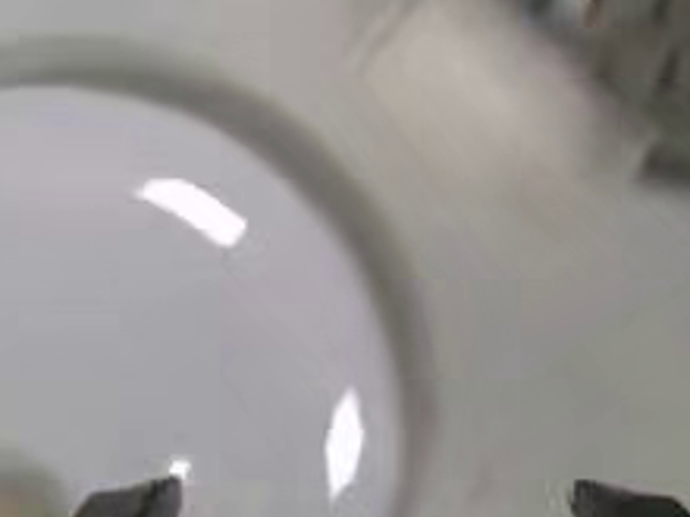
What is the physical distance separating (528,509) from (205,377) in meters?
0.178

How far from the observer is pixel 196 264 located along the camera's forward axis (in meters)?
0.474

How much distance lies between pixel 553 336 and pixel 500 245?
0.054m

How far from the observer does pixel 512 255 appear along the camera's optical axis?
0.507 m

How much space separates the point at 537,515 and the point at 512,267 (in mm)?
128

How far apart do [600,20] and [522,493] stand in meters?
0.260

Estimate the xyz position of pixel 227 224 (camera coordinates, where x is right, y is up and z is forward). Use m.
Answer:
(-0.054, 0.016, 0.468)

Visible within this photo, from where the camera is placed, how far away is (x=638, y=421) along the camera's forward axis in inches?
20.75

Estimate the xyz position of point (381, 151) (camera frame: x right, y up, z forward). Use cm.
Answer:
(1.7, 5.1, 49.1)

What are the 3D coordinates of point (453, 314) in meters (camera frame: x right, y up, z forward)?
(0.053, -0.028, 0.505)

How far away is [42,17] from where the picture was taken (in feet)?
1.508

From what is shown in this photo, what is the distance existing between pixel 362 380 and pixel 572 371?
11.3 centimetres

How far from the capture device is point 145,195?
465 millimetres

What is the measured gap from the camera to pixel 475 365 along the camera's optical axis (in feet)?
1.672

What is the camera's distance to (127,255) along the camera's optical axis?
47.0 cm

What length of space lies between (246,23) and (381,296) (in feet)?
0.471

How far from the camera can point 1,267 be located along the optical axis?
18.20 inches

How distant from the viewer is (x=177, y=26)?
470 mm
